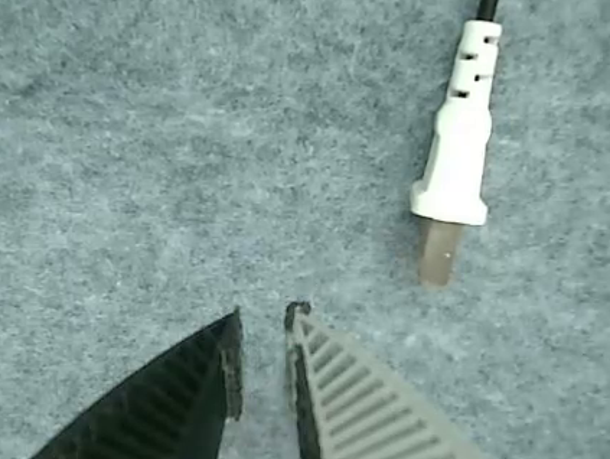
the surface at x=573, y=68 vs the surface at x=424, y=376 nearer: The surface at x=573, y=68.
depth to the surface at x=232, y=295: 6.2 inches.
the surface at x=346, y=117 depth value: 5.6 inches.
